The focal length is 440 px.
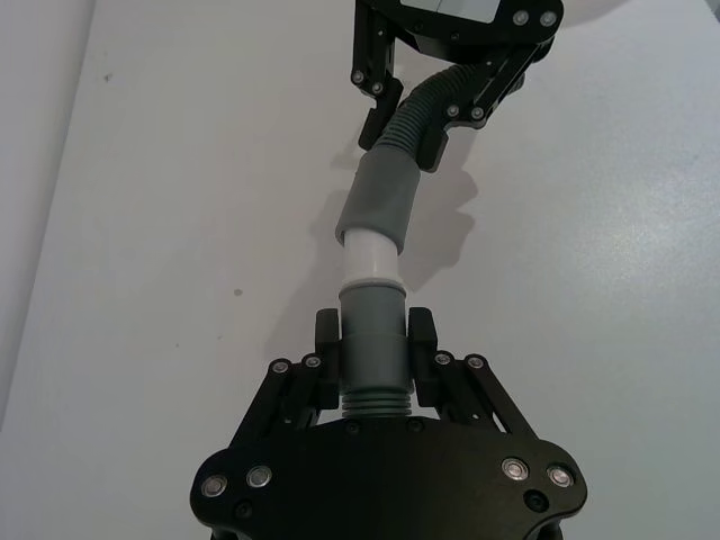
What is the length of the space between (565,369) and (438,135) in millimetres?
122

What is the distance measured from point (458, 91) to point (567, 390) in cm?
14.0

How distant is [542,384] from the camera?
20.3cm

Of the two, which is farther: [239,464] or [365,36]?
[365,36]

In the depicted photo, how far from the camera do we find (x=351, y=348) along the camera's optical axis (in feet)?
0.476

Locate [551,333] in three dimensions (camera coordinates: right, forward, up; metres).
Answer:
(0.094, 0.215, -0.030)

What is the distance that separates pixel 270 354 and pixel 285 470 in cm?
13.4

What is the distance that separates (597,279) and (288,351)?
0.536 feet

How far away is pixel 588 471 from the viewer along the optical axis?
0.182 metres

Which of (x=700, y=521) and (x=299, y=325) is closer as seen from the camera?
(x=700, y=521)

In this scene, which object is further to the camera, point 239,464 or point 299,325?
point 299,325

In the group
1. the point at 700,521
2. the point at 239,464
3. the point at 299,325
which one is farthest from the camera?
the point at 299,325

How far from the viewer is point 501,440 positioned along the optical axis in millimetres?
104

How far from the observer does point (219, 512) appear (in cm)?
8.8

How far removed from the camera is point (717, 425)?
0.611 feet

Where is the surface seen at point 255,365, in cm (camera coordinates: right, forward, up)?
(-5.3, 22.6, -4.8)

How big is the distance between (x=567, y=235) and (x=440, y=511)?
0.194m

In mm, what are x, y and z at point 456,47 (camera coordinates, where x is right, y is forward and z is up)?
(38, 172, 88)

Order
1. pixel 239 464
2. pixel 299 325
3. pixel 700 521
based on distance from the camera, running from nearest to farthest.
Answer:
pixel 239 464, pixel 700 521, pixel 299 325

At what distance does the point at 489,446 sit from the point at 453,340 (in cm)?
11.9

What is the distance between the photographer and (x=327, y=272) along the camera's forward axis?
0.818 ft

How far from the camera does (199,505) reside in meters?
0.090

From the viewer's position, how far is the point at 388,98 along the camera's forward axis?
187mm
